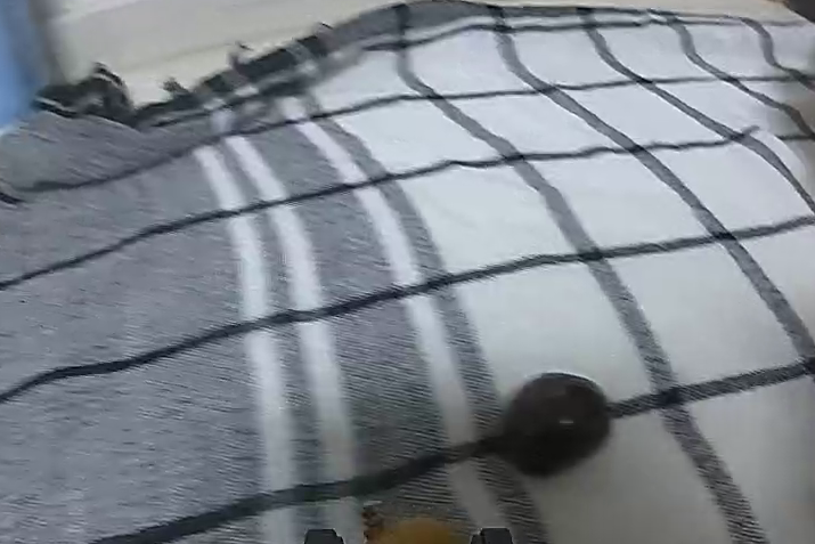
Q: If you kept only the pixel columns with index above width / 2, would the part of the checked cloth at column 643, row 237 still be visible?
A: Yes
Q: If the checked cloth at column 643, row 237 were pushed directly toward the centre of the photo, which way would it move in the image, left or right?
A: Left
